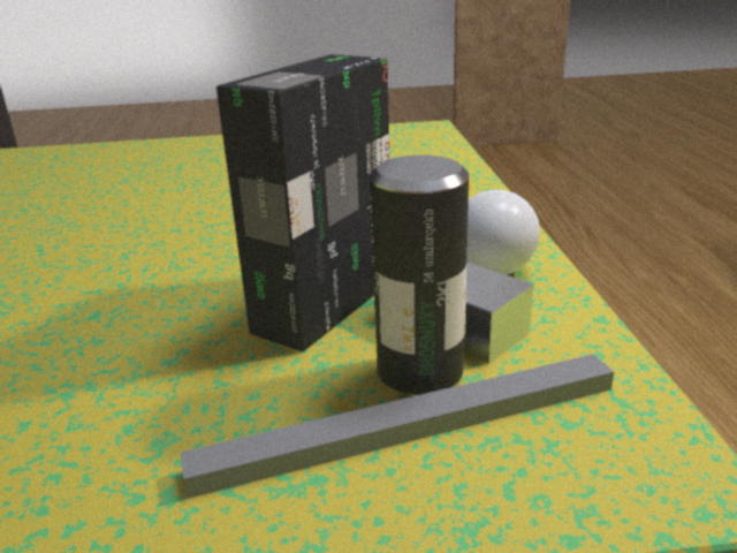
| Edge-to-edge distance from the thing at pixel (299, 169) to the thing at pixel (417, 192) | 5.2 cm |
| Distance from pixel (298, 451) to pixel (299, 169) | 16.3 cm |
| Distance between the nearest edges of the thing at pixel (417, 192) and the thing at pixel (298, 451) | 0.8 cm |
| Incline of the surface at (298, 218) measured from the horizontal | 90° |
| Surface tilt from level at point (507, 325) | 90° |
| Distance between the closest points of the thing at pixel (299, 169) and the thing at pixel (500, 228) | 4.9 cm |
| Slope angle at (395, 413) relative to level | 0° |
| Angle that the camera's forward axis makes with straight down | 63° |
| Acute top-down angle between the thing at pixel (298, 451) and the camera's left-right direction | 18° |
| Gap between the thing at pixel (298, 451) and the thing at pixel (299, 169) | 8.6 cm |
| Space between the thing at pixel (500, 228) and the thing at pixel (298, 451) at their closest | 11.3 cm |
